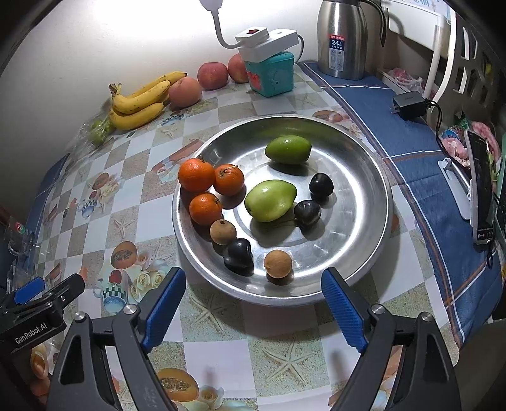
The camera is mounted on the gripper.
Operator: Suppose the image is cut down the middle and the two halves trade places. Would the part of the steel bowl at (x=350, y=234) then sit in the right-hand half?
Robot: no
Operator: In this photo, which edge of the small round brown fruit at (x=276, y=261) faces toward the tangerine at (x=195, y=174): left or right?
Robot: left
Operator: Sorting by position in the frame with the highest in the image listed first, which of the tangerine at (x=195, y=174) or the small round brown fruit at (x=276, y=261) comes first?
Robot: the tangerine
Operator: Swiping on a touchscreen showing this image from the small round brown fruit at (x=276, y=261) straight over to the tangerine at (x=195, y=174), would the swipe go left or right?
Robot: left
